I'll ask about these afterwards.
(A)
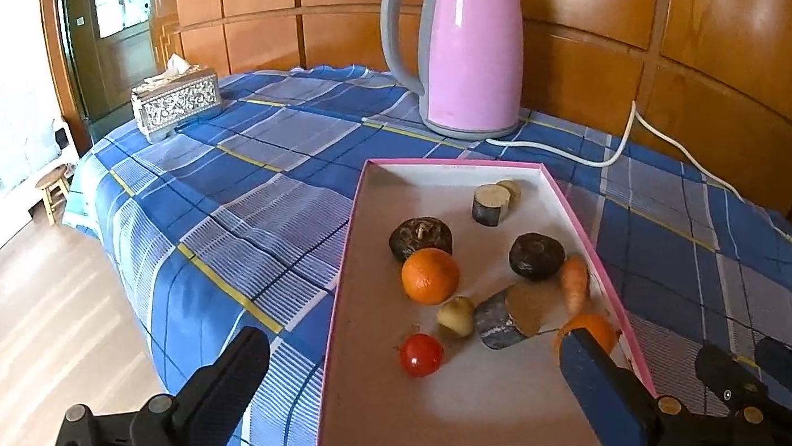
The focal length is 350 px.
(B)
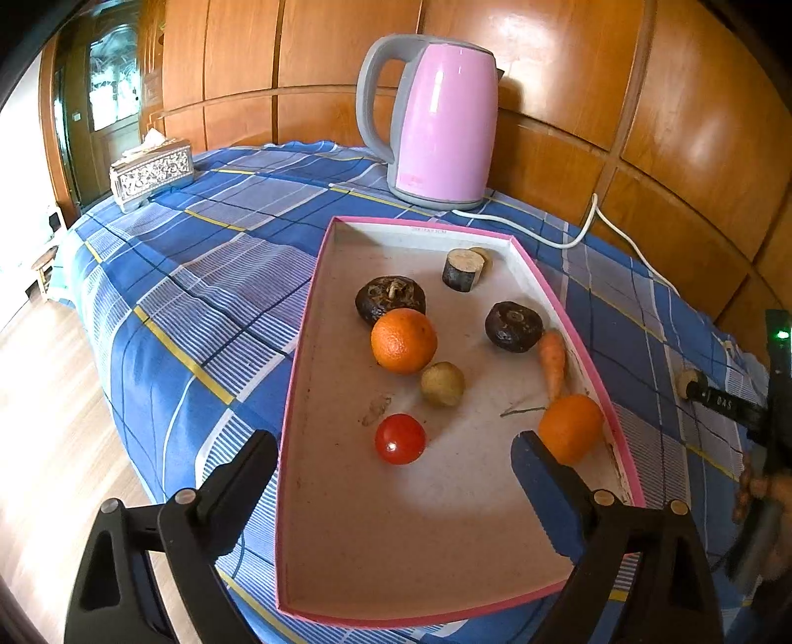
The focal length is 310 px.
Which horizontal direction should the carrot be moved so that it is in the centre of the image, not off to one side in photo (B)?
left
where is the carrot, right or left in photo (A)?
right
